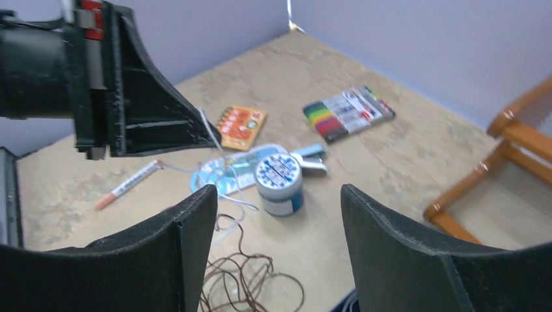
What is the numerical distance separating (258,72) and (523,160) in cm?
51.4

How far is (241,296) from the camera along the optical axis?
34.8 centimetres

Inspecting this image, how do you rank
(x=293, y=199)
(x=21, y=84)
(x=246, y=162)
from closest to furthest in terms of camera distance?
1. (x=21, y=84)
2. (x=293, y=199)
3. (x=246, y=162)

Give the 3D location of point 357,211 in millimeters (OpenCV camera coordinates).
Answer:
(31, 21, 118)

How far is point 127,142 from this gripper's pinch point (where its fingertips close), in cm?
12.8

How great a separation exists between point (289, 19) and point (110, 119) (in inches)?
28.74

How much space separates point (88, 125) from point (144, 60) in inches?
2.17

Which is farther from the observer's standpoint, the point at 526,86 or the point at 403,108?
the point at 403,108

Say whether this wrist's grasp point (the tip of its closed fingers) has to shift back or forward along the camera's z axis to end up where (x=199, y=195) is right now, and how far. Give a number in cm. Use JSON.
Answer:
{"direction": "back", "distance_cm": 2.7}

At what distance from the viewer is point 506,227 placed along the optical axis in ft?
1.195

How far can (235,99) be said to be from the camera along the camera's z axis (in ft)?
1.968

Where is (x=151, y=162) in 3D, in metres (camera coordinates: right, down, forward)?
(-0.236, 0.003, 0.511)

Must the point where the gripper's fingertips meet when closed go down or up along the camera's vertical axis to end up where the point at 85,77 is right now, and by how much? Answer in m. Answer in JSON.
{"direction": "up", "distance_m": 0.064}

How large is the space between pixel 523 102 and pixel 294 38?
0.577 m

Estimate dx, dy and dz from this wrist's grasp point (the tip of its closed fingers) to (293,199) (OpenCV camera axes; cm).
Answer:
(1.9, 3.8, 23.5)

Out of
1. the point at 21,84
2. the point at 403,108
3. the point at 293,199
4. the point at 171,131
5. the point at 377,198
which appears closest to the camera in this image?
the point at 21,84

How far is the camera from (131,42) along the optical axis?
17.8 centimetres

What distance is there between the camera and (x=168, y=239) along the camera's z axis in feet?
0.279

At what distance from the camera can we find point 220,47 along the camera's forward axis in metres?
0.727

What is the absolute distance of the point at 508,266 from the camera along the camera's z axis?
1.71 inches

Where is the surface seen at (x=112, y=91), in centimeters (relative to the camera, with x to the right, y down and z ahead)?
(-10.7, -4.3, 17.7)

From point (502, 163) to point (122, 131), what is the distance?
495mm

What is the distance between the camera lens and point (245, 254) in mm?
383

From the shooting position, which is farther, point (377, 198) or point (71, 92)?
point (377, 198)

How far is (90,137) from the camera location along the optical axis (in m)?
0.175

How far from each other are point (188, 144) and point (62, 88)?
0.301 ft

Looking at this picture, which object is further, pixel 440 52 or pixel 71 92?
pixel 440 52
